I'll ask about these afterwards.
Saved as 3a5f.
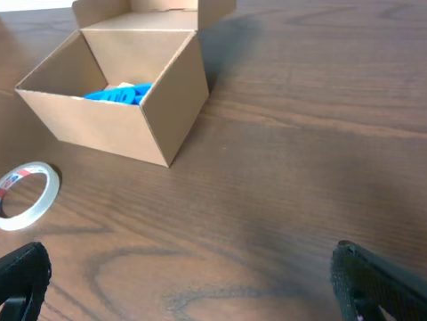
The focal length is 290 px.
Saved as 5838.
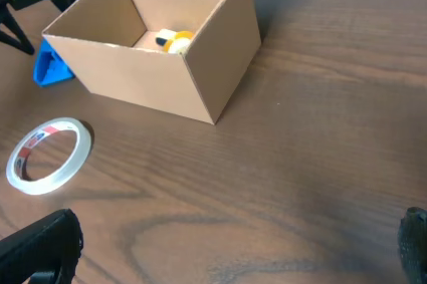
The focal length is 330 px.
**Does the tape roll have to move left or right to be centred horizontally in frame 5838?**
right

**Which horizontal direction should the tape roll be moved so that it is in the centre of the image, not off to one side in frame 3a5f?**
right

